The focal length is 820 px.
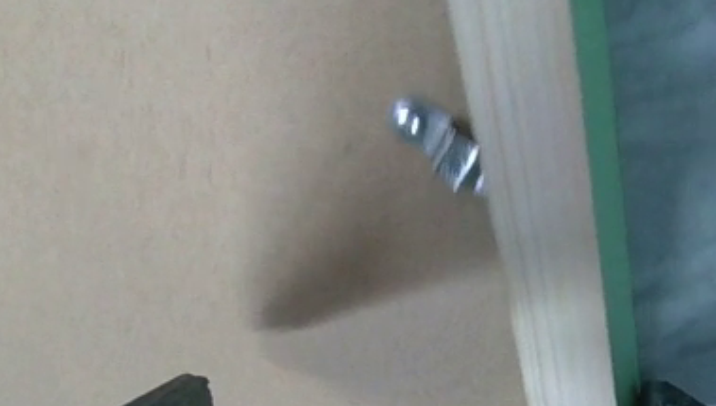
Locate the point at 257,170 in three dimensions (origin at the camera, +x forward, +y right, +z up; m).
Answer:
(0.154, -0.018, 0.005)

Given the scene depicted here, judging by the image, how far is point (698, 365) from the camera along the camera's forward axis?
13.8cm

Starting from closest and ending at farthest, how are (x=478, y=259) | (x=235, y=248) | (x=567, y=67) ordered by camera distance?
(x=567, y=67) → (x=478, y=259) → (x=235, y=248)

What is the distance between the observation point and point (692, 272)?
12.9 cm

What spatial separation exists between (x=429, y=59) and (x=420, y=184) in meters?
0.02

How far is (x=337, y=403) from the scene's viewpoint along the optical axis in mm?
176

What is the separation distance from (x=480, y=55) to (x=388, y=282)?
5.3cm

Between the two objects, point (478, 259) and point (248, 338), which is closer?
point (478, 259)

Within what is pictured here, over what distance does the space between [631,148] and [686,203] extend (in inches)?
0.49

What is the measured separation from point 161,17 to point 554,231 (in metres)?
0.08

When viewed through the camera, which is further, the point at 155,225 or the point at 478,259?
the point at 155,225

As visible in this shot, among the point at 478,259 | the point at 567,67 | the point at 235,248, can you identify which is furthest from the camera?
the point at 235,248

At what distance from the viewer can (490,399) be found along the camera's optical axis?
0.16m

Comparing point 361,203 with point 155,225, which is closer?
point 361,203

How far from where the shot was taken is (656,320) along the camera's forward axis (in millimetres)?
136

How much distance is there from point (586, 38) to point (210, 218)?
84mm

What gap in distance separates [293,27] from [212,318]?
0.07 m

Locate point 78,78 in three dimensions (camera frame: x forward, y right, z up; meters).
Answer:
(0.163, -0.051, 0.023)

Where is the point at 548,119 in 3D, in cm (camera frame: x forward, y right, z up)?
(11.5, 2.7, 1.2)

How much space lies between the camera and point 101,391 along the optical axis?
0.696ft

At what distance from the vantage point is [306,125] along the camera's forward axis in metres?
0.14

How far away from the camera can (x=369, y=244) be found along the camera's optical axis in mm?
151

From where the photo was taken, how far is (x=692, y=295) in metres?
0.13
